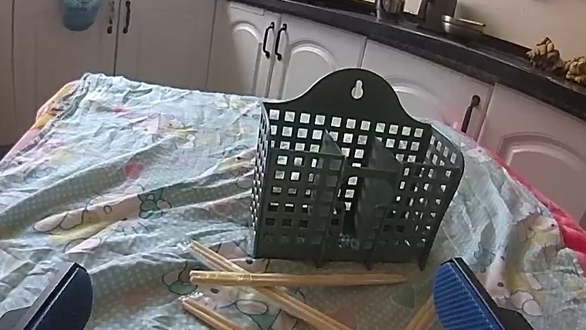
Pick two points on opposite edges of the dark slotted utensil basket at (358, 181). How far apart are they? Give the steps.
Real size ~ 17.4 cm
Edge pixels: (349, 260), (369, 71)
Apparent size = sqrt((369 - 349)**2 + (260 - 71)**2) = 190 px
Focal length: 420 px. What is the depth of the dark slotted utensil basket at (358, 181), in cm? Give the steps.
Depth = focal length * real size / apparent size = 420 * 17.4 / 190 = 38.5 cm
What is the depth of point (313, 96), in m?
0.376
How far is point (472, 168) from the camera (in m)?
0.625
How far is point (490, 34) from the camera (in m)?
1.263
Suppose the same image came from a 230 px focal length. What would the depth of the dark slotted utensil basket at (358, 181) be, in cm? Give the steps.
Depth = focal length * real size / apparent size = 230 * 17.4 / 190 = 21.1 cm
